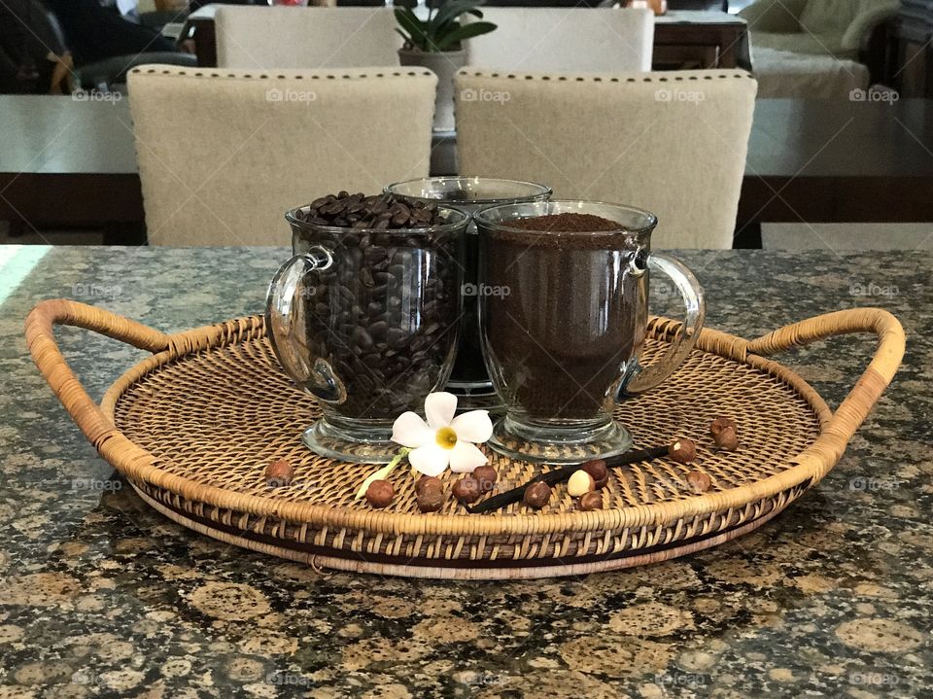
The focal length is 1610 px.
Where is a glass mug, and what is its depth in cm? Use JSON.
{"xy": [571, 328], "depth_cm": 80.6}
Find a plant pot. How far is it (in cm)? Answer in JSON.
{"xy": [443, 80], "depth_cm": 253.0}
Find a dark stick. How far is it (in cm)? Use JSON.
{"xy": [564, 475], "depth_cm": 78.8}
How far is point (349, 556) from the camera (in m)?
0.741
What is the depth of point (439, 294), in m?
0.819
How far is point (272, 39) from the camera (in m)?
2.887
